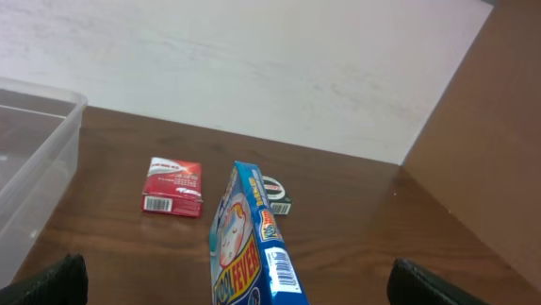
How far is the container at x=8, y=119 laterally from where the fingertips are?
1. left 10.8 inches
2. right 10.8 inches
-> 1
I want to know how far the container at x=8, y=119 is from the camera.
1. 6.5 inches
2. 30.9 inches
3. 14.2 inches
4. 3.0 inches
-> 3
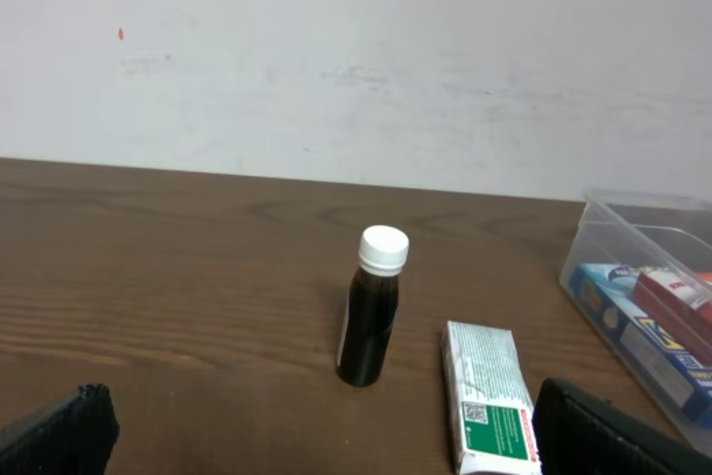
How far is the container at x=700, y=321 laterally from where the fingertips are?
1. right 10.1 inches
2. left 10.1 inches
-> 1
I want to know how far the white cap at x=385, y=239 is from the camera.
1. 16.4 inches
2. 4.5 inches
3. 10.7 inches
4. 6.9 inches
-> 3
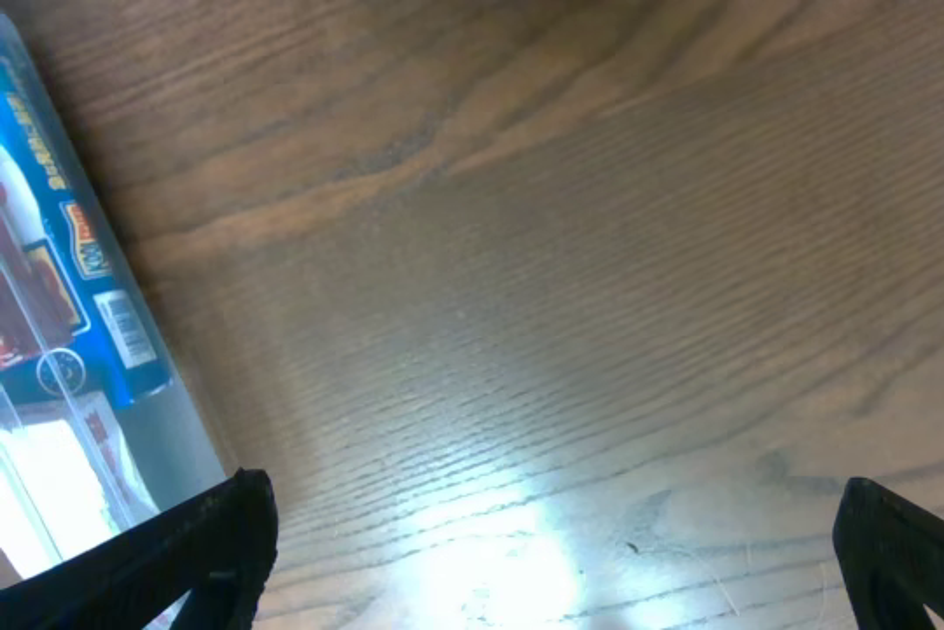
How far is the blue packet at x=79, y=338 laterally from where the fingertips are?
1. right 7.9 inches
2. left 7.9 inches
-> 2
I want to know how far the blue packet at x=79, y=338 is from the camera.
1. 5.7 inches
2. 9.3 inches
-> 2
